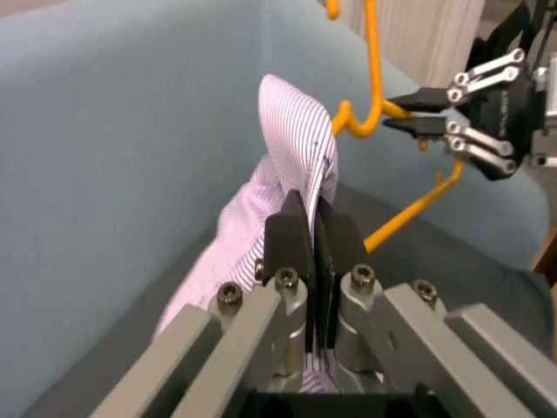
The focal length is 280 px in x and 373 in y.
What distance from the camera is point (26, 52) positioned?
1.150 feet

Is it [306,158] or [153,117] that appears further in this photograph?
[153,117]

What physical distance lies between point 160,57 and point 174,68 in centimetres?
2.9

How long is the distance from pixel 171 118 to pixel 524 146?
507mm

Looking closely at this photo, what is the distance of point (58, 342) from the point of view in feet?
1.487

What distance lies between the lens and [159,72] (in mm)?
481

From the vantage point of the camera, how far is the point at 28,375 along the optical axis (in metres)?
0.430

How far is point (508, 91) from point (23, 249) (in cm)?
59.8

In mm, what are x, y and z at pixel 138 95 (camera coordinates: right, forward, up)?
(-231, 463, 143)

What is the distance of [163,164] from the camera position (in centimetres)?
52.8

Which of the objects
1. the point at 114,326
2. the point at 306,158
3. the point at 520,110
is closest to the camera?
the point at 306,158

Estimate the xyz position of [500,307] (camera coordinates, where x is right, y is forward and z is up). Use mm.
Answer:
(367, 458, -120)

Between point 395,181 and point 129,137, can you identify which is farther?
point 395,181

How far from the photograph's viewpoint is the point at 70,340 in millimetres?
467

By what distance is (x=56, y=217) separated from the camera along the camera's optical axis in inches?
16.14

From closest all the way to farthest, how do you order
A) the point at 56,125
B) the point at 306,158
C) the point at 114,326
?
the point at 306,158 → the point at 56,125 → the point at 114,326

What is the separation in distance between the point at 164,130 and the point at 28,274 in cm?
26.1

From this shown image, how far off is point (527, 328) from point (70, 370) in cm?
75.1

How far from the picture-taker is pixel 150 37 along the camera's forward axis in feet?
1.495

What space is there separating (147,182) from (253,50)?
0.324 m

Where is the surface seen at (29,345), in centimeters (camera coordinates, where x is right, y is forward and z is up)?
(-37.7, 42.0, -15.3)

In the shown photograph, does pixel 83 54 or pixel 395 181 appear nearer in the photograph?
pixel 83 54

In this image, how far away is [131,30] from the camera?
0.434 metres
